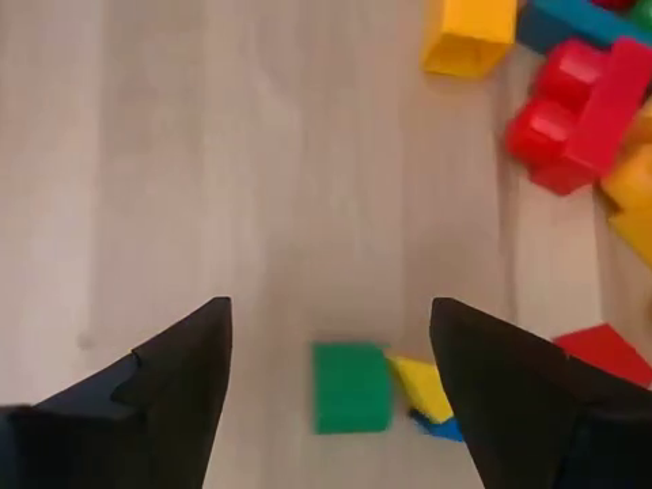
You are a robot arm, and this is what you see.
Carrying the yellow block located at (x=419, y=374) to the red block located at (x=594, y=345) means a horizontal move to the right in the frame.
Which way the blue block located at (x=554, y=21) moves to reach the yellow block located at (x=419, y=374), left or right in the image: left.
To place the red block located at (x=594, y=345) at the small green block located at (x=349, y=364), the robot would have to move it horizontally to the left in the image.
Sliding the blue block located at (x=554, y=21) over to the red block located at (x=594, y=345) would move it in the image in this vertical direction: down.
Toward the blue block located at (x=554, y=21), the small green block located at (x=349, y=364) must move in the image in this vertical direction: up.
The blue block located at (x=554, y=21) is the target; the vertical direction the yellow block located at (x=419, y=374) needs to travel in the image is up.
